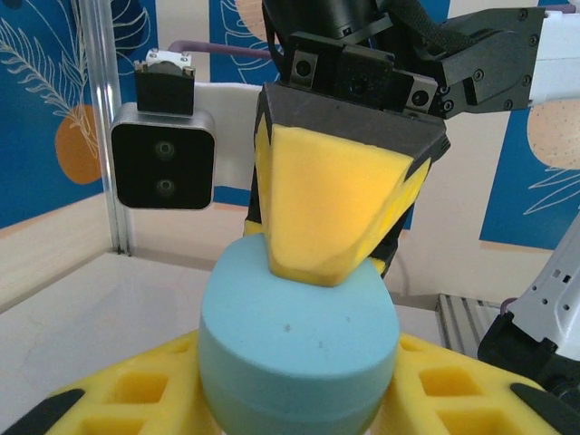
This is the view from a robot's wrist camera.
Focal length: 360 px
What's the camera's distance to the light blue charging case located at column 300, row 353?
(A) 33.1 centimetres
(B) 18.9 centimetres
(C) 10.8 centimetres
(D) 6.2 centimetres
(D)
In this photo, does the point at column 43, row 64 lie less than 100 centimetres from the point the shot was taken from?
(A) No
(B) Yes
(B)
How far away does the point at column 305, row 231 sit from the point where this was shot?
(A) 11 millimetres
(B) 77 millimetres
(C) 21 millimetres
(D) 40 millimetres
(B)
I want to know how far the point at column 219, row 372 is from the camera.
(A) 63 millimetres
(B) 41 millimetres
(A)
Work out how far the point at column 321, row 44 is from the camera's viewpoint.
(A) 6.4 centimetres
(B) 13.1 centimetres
(B)
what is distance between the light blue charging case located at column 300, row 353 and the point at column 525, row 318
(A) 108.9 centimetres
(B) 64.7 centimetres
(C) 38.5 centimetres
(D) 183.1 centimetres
(C)
